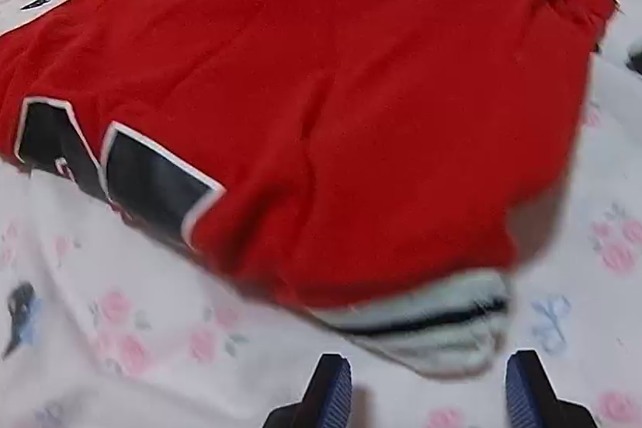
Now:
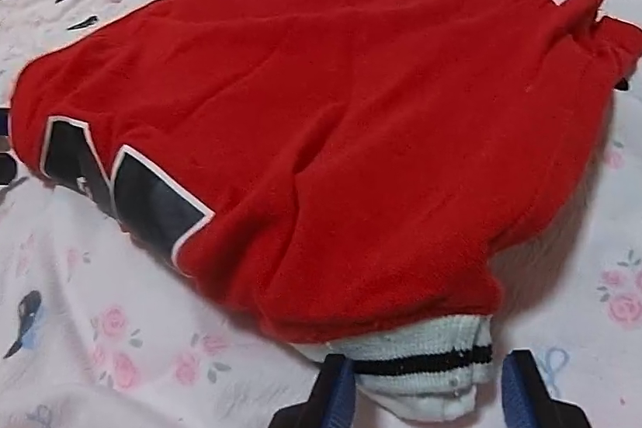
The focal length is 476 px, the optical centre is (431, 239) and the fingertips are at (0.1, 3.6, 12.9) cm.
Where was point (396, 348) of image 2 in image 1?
[421, 306]
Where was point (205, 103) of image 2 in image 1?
[189, 76]
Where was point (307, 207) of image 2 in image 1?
[324, 174]
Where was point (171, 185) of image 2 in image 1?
[174, 161]
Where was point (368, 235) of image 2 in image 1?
[389, 199]
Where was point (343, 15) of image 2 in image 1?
out of view
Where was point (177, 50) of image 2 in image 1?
[150, 23]
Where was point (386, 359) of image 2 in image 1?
[410, 317]
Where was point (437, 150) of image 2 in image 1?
[438, 114]
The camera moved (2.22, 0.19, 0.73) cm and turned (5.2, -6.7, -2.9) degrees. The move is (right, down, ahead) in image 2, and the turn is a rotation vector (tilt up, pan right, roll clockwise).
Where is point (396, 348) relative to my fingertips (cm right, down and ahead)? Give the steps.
In image 1: (421, 306)
Lens distortion: small
With the camera's turn undone = (421, 306) rotated by (-5.2, 6.7, 2.9) degrees = (473, 352)
Shift in x = 473 − 396 = 77 px
Pixels from centre = 473 − 431 = 42 px
Depth = (focal length × move right − pixels from centre × move ahead) ÷ shift = (476 × 2.22 − 42 × 0.73) ÷ 77 = (1056.72 − 30.66) ÷ 77 = 1026.06 ÷ 77 = 13.3 cm
Right of the camera = (x − centre x) × depth ÷ focal length = (396 − 431) × 13.3 ÷ 476 = -1.0 cm
Down from the camera = (y − centre y) × depth ÷ focal length = (348 − 239) × 13.3 ÷ 476 = 3.0 cm
From the fingertips = (right, down, depth) − fingertips = (-1.0, 3.0, 13.3) − (0.1, 3.6, 12.9) = (-1.1, -0.6, 0.4) cm
If I closed now, would that point be between the fingertips? maybe
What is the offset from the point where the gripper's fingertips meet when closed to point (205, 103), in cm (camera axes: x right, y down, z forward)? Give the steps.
In image 1: (189, 76)
Lens distortion: large, but it has little effect on this depth
With the camera's turn undone = (189, 76) rotated by (-5.2, 6.7, 2.9) degrees = (267, 120)
Shift in x = 267 − 205 = 62 px
Pixels from centre = 267 − 431 = -164 px
Depth = (focal length × move right − pixels from centre × move ahead) ÷ shift = (476 × 2.22 − (-164) × 0.73) ÷ 62 = (1056.72 − (-119.72)) ÷ 62 = 1176.44 ÷ 62 = 19.0 cm
Right of the camera ≈ -10.1 cm
Down from the camera ≈ -6.1 cm
From the fingertips = (right, down, depth) − fingertips = (-10.1, -6.1, 19.0) − (0.1, 3.6, 12.9) = (-10.2, -9.7, 6.1) cm
If I closed now, would that point be between the fingertips? no
